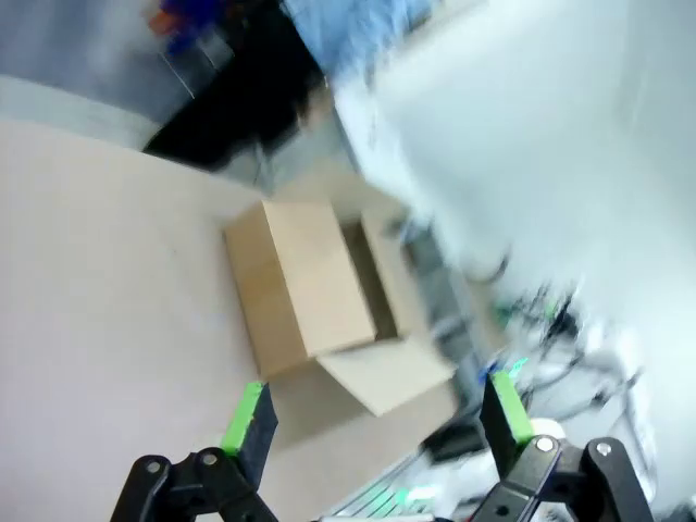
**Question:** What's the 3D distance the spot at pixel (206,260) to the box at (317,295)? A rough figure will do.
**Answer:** Somewhere around 179 mm.

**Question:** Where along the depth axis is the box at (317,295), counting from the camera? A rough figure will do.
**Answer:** 575 mm.

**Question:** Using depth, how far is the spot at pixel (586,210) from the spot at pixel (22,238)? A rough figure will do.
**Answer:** roughly 3162 mm

